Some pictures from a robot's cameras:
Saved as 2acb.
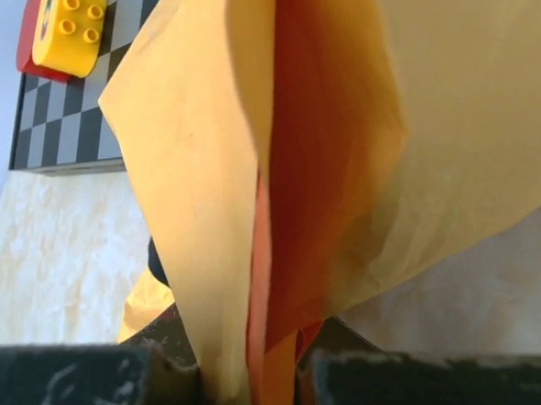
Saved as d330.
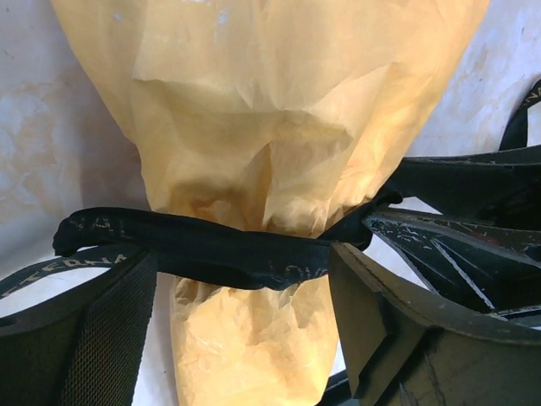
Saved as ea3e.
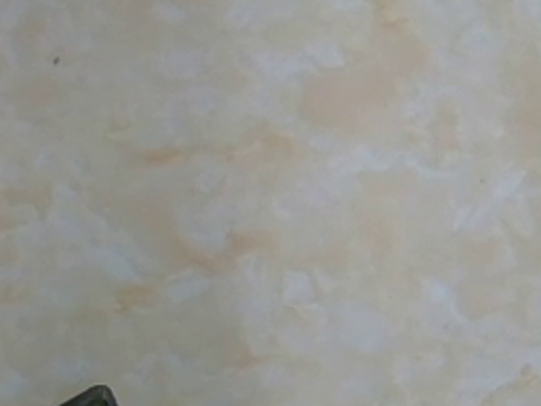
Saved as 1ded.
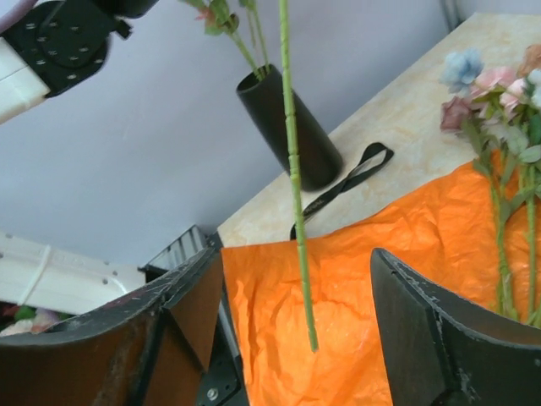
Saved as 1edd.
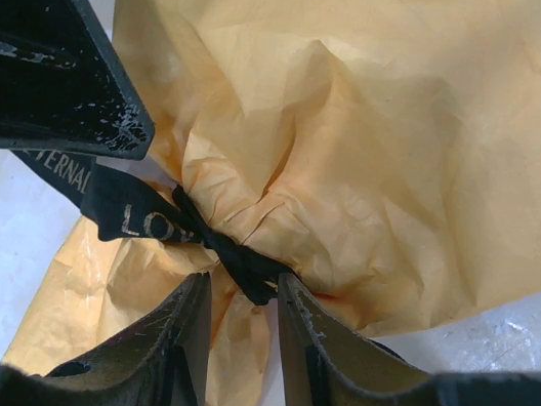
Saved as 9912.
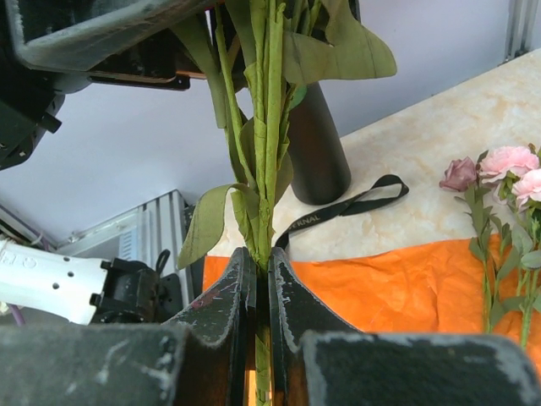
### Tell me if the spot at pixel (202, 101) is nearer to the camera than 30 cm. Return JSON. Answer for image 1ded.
{"value": false}

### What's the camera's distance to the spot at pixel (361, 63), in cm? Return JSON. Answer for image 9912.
{"value_cm": 12.5}

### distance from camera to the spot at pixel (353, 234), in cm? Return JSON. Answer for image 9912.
{"value_cm": 53.6}

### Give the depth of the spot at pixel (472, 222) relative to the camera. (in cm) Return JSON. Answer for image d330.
{"value_cm": 18.7}

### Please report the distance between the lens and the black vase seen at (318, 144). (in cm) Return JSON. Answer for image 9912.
{"value_cm": 51.2}

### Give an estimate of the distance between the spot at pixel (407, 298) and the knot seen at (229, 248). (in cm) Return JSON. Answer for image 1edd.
{"value_cm": 5.9}

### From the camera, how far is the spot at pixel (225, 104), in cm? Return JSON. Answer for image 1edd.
{"value_cm": 14.5}

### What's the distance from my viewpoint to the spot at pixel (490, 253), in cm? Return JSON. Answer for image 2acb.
{"value_cm": 15.7}

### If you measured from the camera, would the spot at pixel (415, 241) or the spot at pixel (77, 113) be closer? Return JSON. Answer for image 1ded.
{"value": "spot at pixel (415, 241)"}

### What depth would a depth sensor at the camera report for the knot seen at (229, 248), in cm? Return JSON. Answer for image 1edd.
{"value_cm": 15.0}

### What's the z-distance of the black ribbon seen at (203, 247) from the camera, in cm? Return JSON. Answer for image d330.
{"value_cm": 14.5}

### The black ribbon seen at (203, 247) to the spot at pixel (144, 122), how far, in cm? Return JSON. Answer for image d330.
{"value_cm": 5.7}

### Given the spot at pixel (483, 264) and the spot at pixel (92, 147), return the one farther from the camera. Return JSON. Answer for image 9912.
{"value": "spot at pixel (92, 147)"}

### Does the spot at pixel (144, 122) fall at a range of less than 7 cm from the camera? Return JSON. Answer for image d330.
{"value": false}

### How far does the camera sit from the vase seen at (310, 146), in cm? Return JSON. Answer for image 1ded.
{"value_cm": 59.5}

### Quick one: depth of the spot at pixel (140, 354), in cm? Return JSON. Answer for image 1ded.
{"value_cm": 7.7}

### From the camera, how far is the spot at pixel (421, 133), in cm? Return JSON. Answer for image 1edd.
{"value_cm": 12.7}

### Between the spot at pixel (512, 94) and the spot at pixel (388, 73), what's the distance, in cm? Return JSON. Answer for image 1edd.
{"value_cm": 3.4}

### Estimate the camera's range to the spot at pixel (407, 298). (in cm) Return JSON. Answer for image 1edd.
{"value_cm": 13.6}

